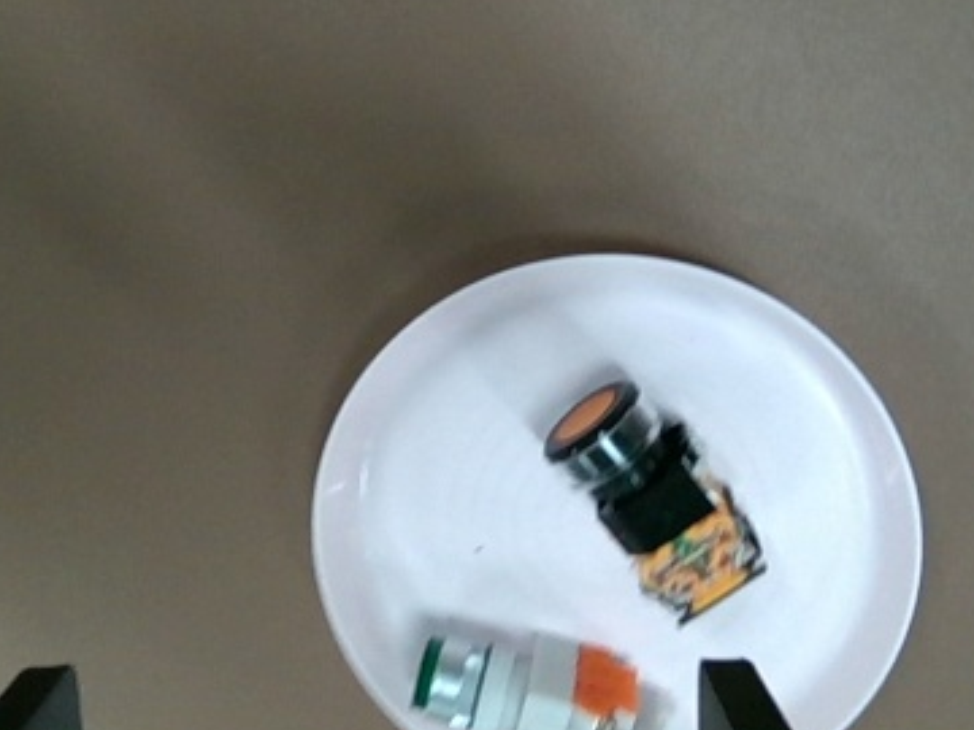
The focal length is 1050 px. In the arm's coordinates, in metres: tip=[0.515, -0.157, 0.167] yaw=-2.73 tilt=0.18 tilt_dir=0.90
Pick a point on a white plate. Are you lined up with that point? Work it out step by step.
White plate: pixel (445, 450)
Spot straight below the gripper: (502, 384)
Error right in the image ≈ -0.019 m
Error up in the image ≈ -0.022 m
Image right, in the arm's axes = (cos(yaw), sin(yaw)) = (cos(-2.73), sin(-2.73)) = (-0.916, -0.400)
Image up, in the arm's axes = (-sin(yaw), cos(yaw)) = (0.400, -0.916)
Move = error right × image right + error up × image up = -0.019 × (-0.916, -0.400) + (-0.022) × (0.400, -0.916) = (0.009, 0.028) m
Target = tip + move = (0.515, -0.157) + (0.009, 0.028) = (0.524, -0.129) m
Distance to move = √(0.009² + 0.028²) = 0.029 m
Lined up (within 0.02 m)? 0.029 ≥ 0.02, so no
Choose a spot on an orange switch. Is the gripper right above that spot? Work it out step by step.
Orange switch: pixel (645, 477)
Spot straight below the gripper: (502, 384)
Error right in the image ≈ 0.044 m
Error up in the image ≈ -0.021 m
Image right, in the arm's axes = (cos(yaw), sin(yaw)) = (cos(-2.73), sin(-2.73)) = (-0.916, -0.400)
Image up, in the arm's axes = (-sin(yaw), cos(yaw)) = (0.400, -0.916)
Move = error right × image right + error up × image up = 0.044 × (-0.916, -0.400) + (-0.021) × (0.400, -0.916) = (-0.049, 0.002) m
Target = tip + move = (0.515, -0.157) + (-0.049, 0.002) = (0.466, -0.155) m
Distance to move = √((-0.049)² + 0.002²) = 0.049 m
Lined up (within 0.02 m)? 0.049 ≥ 0.02, so no
